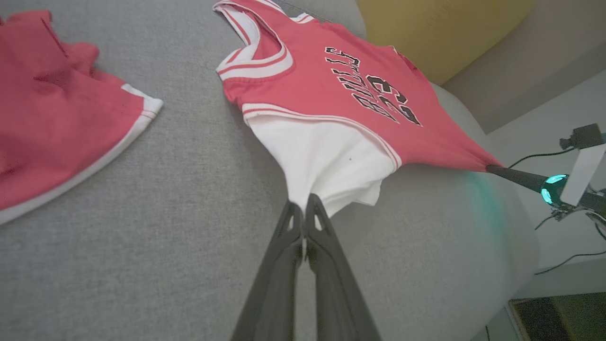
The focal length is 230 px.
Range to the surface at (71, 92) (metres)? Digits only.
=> 0.136
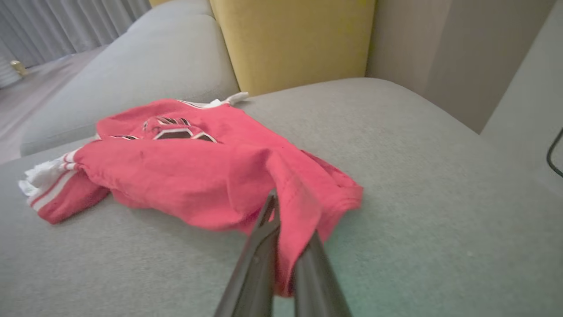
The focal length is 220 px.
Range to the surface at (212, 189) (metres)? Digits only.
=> 0.133
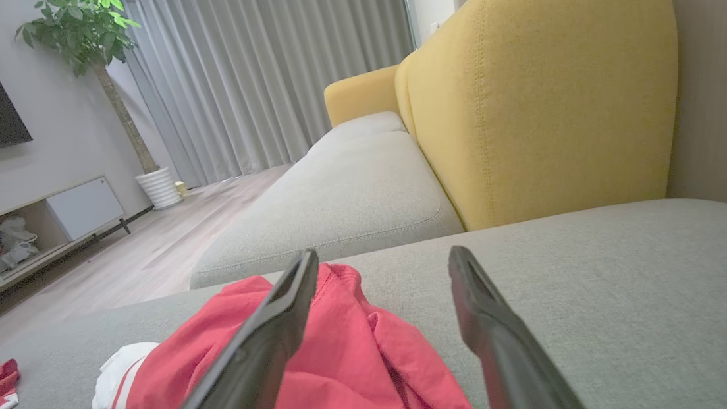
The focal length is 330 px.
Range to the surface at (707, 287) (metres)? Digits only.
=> 0.217
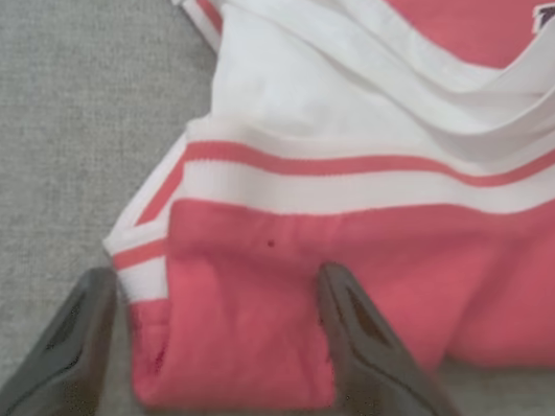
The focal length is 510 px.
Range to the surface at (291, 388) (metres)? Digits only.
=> 0.096
